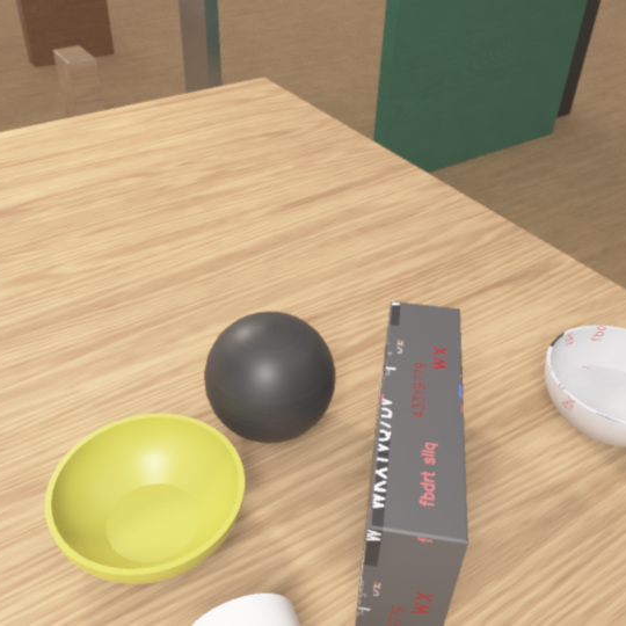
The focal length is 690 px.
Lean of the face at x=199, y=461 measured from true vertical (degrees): 44 deg
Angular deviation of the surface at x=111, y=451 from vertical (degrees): 31 deg
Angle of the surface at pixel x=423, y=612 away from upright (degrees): 0 deg
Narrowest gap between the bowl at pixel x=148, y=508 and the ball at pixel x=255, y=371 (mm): 8 mm
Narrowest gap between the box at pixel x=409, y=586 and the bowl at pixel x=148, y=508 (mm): 54 mm
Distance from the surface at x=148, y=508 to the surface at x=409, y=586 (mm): 129 mm
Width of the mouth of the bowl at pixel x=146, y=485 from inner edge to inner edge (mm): 80 mm
